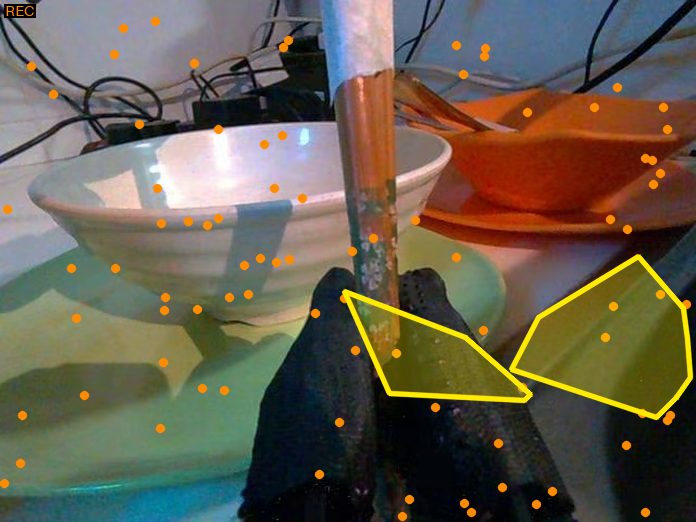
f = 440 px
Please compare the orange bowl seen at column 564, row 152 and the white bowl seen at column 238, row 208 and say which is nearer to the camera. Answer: the white bowl
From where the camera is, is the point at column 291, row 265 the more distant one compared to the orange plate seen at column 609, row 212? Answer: no
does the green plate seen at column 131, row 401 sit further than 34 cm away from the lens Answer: no
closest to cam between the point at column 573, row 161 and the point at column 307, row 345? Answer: the point at column 307, row 345
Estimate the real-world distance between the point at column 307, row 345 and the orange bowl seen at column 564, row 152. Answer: 20.7 cm
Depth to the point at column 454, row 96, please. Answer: 55.7 cm
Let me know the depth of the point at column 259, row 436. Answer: 6.1 cm
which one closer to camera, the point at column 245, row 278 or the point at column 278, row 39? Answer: the point at column 245, row 278
